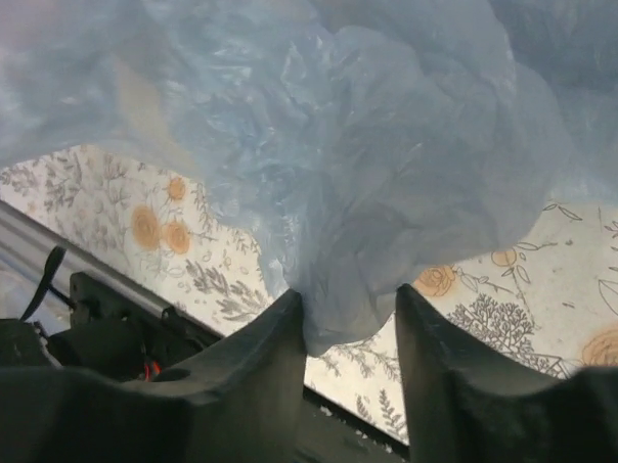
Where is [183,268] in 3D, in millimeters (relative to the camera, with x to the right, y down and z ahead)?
(-101, 30, 372)

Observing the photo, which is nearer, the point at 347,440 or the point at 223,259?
the point at 347,440

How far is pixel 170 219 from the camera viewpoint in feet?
1.218

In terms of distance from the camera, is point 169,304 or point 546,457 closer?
point 546,457

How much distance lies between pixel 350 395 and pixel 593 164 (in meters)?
0.203

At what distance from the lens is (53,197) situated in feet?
1.553

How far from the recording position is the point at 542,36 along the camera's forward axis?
186 mm

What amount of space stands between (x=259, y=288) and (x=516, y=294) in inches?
7.01

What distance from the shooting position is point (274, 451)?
9.1 cm

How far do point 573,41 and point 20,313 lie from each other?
61.7cm

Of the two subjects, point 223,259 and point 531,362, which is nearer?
point 531,362

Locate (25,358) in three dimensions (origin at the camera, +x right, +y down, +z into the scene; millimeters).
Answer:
(-192, 87, 318)

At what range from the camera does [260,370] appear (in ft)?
0.266

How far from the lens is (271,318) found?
0.366ft

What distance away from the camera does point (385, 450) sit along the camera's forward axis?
0.930 feet

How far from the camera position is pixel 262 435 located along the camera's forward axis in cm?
8.0

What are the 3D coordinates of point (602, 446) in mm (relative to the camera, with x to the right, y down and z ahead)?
(22, 16, 30)

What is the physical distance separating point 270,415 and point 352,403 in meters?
0.226

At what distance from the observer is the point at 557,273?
0.207 metres

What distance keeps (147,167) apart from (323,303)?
11.21 inches

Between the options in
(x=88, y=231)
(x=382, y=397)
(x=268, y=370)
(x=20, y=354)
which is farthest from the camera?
(x=88, y=231)

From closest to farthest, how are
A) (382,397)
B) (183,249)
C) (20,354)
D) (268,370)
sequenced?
(268,370)
(382,397)
(20,354)
(183,249)

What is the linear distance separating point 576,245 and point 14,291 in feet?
1.965
